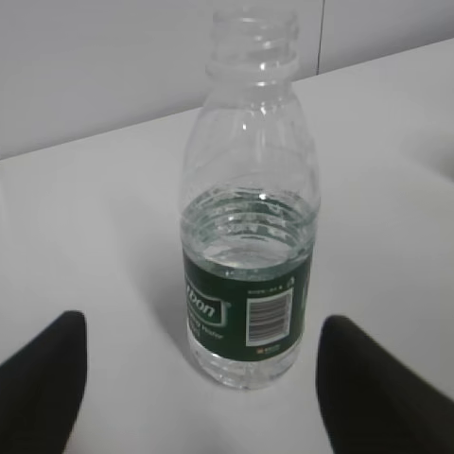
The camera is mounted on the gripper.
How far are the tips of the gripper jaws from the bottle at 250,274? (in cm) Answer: 6.9
